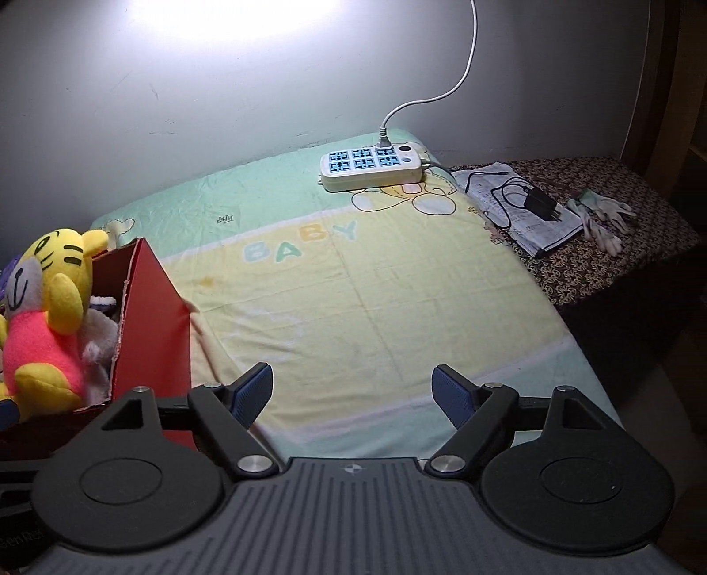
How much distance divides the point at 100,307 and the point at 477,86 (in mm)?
829

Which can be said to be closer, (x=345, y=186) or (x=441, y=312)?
(x=441, y=312)

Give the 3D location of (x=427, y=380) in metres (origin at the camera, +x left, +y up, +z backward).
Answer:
(-0.070, -0.089, -0.304)

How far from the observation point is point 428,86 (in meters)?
0.617

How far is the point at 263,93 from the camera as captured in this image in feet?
1.804

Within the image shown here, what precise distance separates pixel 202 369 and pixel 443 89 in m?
0.716

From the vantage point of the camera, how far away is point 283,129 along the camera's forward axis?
2.026ft

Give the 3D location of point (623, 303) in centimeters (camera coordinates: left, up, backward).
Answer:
(-58.5, -3.6, -54.2)

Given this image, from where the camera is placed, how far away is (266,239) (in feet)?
1.524

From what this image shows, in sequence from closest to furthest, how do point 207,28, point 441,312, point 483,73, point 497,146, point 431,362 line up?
point 431,362, point 441,312, point 207,28, point 483,73, point 497,146

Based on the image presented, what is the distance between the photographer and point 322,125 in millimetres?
636

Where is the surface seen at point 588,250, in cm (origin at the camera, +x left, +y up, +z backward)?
(-49.4, 7.9, -56.7)

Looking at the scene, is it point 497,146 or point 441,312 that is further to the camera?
point 497,146

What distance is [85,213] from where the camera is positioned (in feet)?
1.907

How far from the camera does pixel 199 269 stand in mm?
438

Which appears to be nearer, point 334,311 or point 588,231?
point 334,311

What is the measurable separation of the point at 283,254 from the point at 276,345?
145 mm

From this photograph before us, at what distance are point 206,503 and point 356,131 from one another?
28.59 inches

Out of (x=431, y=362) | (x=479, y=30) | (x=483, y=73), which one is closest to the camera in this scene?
(x=431, y=362)

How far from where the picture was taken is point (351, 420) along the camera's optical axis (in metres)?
0.284

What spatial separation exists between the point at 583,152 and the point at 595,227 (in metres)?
0.477

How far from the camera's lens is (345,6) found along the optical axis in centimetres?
45.5

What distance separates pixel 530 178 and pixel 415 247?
0.551 metres
